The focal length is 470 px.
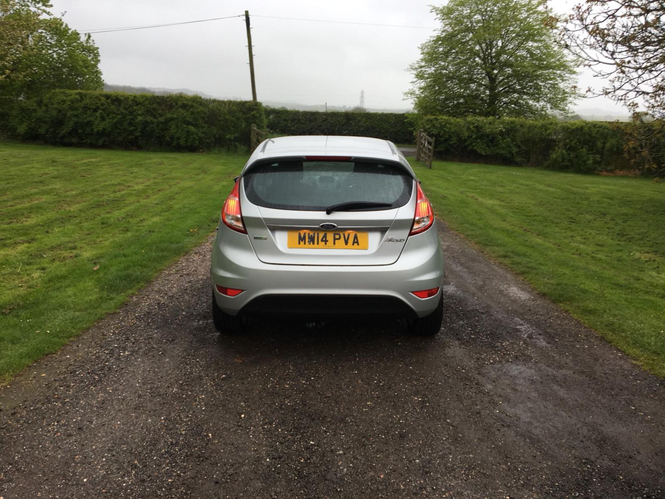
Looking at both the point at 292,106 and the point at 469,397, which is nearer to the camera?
the point at 469,397

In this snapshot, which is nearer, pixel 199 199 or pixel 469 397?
pixel 469 397

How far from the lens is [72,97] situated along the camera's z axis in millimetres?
21531

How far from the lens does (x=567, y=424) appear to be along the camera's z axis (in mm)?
3021

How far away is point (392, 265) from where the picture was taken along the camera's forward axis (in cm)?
356

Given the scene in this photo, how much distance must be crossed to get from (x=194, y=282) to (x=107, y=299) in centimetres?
99

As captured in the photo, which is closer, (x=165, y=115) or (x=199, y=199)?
(x=199, y=199)

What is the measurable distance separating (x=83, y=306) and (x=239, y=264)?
2.28 metres

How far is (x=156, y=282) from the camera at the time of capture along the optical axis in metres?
5.62

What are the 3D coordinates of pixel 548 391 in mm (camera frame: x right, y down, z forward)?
(1589, 1039, 3426)

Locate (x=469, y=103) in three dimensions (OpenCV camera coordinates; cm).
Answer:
(1040, -1106, 3531)

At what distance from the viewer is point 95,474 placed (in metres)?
2.51

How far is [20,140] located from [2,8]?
18.5 ft

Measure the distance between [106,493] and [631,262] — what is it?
7.38 metres

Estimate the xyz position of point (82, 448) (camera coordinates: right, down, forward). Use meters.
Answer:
(-1.46, 1.16, 2.72)

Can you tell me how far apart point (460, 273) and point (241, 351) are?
11.1 ft

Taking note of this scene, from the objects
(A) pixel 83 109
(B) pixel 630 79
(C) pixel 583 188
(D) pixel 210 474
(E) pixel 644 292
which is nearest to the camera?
(D) pixel 210 474

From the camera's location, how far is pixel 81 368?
3.64 meters

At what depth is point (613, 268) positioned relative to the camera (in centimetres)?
668

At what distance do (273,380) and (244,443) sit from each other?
0.73 metres

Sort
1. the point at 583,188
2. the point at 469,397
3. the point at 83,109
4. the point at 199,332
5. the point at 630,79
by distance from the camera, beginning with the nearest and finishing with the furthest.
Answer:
the point at 469,397
the point at 199,332
the point at 630,79
the point at 583,188
the point at 83,109

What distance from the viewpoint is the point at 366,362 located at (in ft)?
12.5

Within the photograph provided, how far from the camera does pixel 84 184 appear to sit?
12.3 meters
